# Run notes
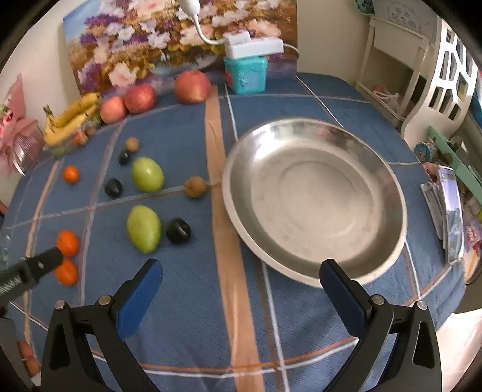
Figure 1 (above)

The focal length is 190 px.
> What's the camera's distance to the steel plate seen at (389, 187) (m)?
0.193
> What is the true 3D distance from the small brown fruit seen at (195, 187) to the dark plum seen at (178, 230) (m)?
0.055
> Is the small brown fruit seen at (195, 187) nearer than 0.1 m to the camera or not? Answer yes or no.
no
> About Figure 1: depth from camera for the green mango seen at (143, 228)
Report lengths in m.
0.172
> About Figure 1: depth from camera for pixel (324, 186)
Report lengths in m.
0.224
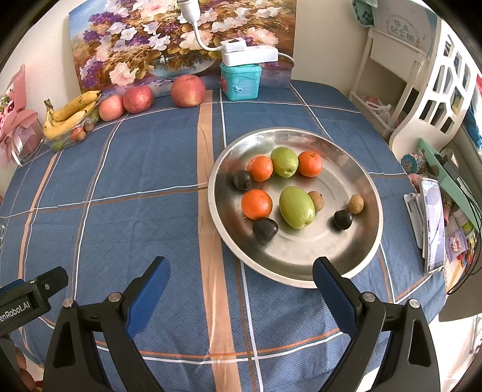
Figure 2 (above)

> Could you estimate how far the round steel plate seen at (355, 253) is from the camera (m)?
0.189
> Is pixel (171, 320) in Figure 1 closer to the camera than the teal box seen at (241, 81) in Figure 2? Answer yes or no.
yes
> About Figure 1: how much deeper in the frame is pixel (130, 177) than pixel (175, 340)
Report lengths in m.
0.106
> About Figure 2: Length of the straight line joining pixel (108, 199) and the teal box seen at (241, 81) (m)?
0.339
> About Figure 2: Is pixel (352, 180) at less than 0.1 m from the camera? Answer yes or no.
no
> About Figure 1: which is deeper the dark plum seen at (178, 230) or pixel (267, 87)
pixel (267, 87)
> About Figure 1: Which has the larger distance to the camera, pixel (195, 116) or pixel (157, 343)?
pixel (195, 116)
